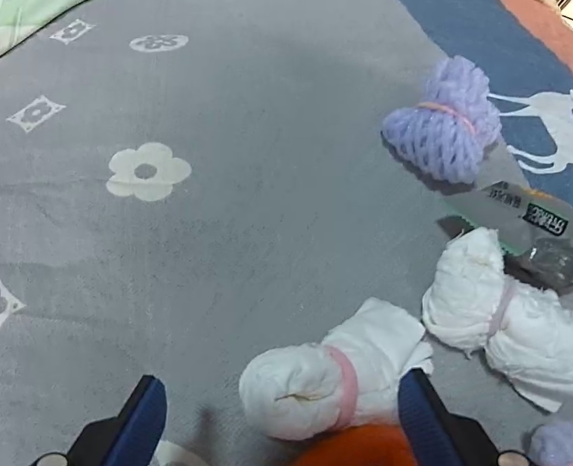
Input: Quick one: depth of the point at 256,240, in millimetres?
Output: about 202 mm
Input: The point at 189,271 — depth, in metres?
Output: about 0.190 m
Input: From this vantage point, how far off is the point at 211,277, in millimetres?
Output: about 189 mm
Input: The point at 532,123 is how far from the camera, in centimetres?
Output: about 25.7 cm
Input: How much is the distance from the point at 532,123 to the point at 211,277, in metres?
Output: about 0.241 m
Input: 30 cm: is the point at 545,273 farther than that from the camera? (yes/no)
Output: no
